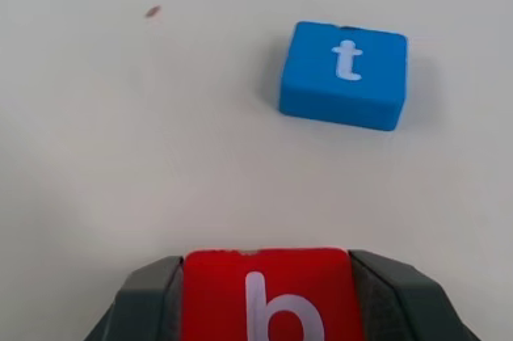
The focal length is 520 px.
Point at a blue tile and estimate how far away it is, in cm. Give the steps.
Location: (344, 75)
Edge pixels: (284, 66), (405, 84)
Size in pixels = √((405 - 284)² + (84 - 66)²) = 122 px
Actual size ≈ 3.1 cm
Distance = focal length × actual size / size in pixels = 520 × 3.1 / 122 = 13.2 cm
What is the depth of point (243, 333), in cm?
8.9
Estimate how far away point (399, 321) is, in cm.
7.2
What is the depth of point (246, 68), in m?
0.152
